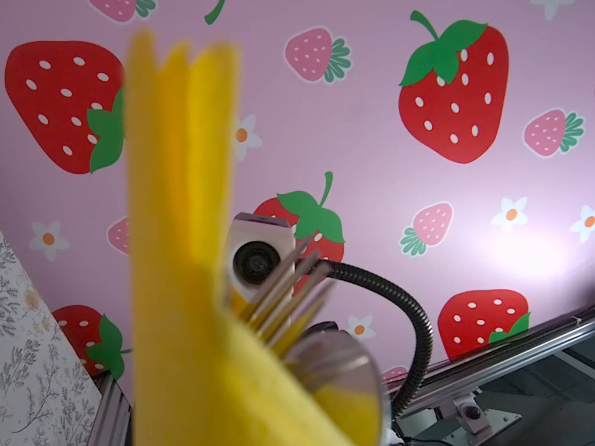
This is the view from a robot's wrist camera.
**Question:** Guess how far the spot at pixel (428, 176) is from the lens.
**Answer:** It's 0.685 metres away.

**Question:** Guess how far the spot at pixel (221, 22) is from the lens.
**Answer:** It's 0.561 metres away.

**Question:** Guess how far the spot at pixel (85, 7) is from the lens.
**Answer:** It's 0.512 metres away.

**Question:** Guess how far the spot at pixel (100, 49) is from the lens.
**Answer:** It's 0.525 metres away.

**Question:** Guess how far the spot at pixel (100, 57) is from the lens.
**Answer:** It's 0.527 metres away.

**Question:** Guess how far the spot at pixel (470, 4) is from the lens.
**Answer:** It's 0.643 metres away.

